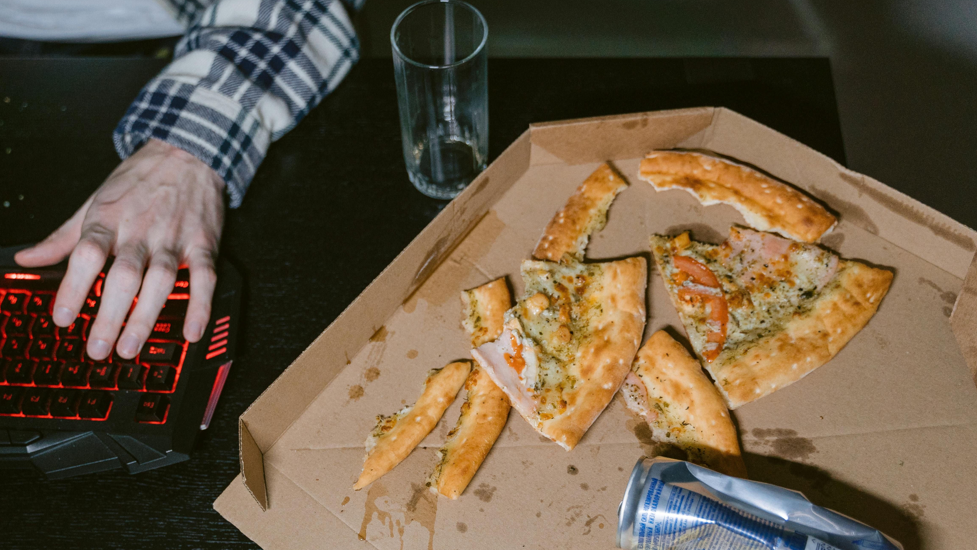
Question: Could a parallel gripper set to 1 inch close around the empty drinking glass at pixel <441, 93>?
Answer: No

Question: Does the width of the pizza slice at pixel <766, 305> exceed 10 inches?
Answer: No

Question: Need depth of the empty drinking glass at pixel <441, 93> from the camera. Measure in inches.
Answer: The empty drinking glass at pixel <441, 93> sits about 22.9 inches away.

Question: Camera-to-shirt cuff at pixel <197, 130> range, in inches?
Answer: Roughly 25.0 inches.

